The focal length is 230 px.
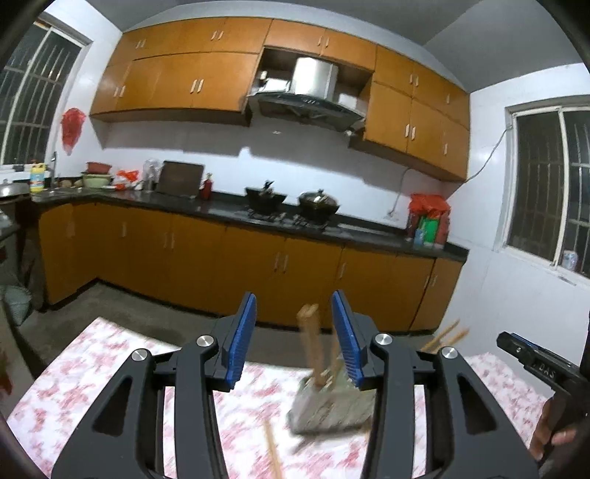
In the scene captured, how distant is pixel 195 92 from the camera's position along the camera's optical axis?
1.345m

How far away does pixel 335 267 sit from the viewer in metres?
1.502

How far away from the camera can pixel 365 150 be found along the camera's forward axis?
72.36 inches

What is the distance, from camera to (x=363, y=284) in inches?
60.91

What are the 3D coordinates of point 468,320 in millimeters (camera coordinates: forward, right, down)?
(1404, 1454, 675)

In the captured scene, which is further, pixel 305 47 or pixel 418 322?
pixel 418 322

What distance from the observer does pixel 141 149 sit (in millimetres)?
1732

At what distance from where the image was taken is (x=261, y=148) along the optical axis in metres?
1.844

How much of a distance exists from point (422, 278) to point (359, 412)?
160.0 cm

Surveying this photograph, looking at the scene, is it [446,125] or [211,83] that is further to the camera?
[446,125]

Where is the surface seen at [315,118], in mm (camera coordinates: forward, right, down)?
(1656, 171, -980)

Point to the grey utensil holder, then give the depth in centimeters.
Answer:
[332, 405], 25.0 centimeters

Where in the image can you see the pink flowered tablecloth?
(110,353)

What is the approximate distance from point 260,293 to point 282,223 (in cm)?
49.0

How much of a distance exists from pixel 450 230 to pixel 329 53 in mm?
1946

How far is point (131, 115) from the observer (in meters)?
1.441

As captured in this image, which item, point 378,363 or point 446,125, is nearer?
point 378,363

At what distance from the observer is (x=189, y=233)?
1.372 meters

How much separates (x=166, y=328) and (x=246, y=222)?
0.899 metres
